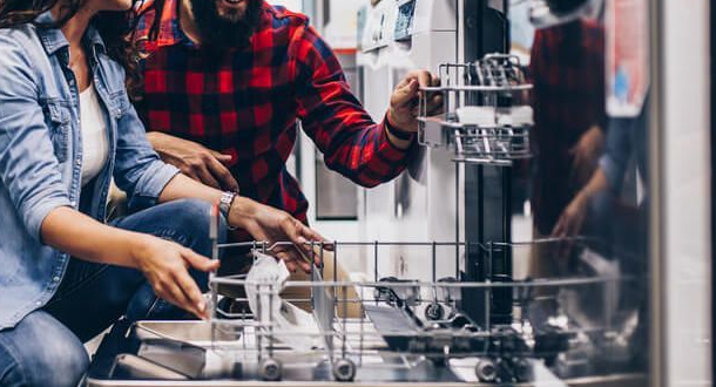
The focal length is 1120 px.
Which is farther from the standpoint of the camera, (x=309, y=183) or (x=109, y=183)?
(x=309, y=183)

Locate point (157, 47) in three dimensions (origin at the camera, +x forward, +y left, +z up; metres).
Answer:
(2.14, 0.39, 0.28)

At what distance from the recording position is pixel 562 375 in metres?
1.02

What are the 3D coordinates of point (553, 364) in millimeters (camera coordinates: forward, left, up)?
(1053, -178, -156)

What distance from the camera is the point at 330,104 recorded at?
2.15 meters

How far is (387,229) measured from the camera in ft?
7.37

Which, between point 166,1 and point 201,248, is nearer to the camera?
point 201,248

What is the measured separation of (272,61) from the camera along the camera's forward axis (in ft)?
7.05

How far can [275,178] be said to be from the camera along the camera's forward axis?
2199 mm

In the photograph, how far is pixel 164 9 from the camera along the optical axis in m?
2.19

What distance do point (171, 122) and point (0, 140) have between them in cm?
71

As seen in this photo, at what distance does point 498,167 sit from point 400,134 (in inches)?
15.3

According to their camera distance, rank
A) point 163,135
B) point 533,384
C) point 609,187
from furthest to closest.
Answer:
1. point 163,135
2. point 533,384
3. point 609,187

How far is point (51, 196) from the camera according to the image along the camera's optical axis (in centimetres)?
144

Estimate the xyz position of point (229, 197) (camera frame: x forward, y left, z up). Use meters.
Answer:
(1.71, 0.20, -0.01)

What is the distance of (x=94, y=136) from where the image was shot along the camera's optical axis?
1.73m

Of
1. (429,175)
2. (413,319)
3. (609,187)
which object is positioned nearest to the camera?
(609,187)

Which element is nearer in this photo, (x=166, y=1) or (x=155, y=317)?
(x=155, y=317)

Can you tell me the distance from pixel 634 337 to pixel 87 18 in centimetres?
111

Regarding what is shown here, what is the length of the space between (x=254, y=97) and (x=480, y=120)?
41.5 inches

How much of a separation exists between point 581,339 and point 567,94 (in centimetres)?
21

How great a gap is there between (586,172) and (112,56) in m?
1.06

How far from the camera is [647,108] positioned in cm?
82
